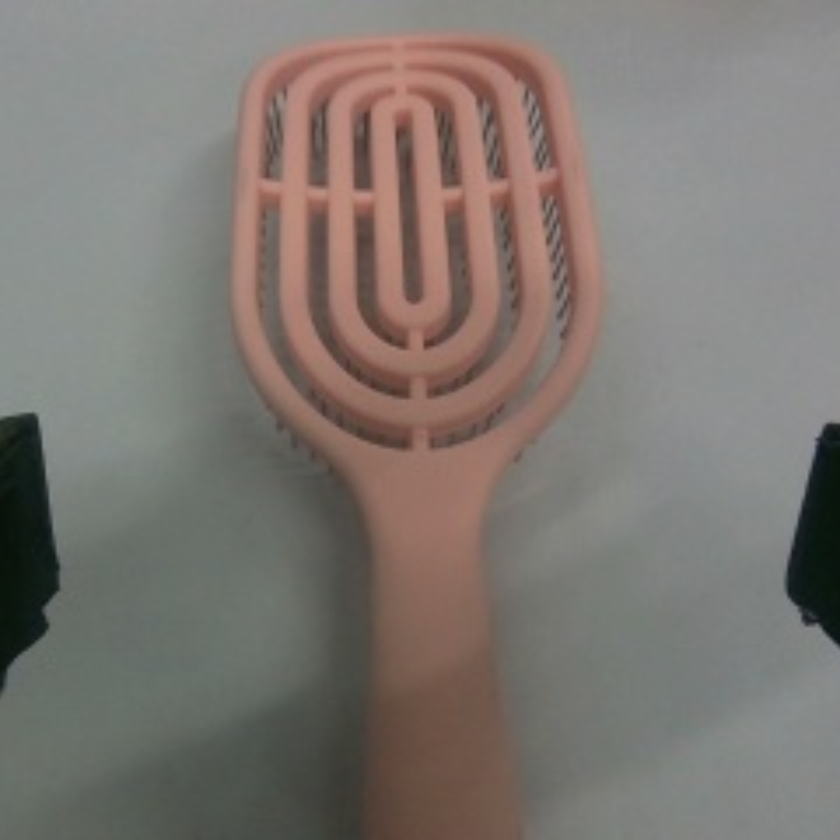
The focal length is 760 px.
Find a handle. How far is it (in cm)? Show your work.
Pixel: (439, 757)
Opposite edges: (374, 662), (496, 661)
Size in the image = √((496 - 374)² + (662 - 661)²) = 122 px
True size ≈ 2.1 cm
Depth = focal length · true size / size in the image = 760 · 2.1 / 122 = 13.1 cm
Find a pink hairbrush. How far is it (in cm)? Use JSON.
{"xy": [418, 281], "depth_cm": 15.2}
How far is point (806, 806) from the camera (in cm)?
13.9
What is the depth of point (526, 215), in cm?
15.0
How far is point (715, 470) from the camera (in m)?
0.165
